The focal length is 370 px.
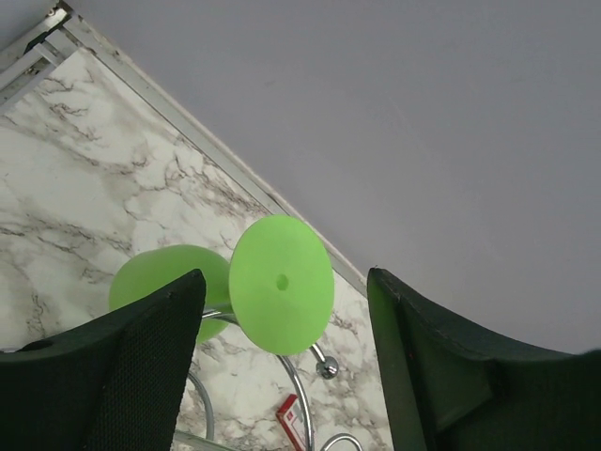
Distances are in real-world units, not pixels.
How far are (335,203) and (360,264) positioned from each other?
173 mm

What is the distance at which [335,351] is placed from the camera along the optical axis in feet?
2.00

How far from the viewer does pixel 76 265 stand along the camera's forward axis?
0.36m

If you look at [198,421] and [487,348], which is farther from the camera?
[198,421]

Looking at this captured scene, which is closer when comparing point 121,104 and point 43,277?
point 43,277

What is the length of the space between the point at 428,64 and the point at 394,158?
0.13 meters

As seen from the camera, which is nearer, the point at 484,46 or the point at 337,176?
the point at 484,46

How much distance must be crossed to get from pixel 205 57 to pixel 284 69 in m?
0.10

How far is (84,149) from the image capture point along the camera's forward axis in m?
0.39

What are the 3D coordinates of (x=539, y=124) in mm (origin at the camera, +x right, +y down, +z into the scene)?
(241, -108, 373)

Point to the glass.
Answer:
(283, 285)

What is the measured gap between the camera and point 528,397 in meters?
0.05

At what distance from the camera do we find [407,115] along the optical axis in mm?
411

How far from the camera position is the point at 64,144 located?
37.1cm

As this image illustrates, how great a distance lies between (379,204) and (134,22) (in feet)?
1.27

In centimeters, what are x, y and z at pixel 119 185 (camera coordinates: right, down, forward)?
(-20.4, -5.0, 40.5)

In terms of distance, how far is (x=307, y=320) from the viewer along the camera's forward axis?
0.20 m

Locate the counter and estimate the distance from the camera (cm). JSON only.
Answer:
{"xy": [85, 188], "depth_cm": 37.8}

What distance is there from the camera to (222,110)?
19.21 inches

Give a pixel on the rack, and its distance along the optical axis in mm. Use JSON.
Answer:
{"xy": [326, 369], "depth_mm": 216}
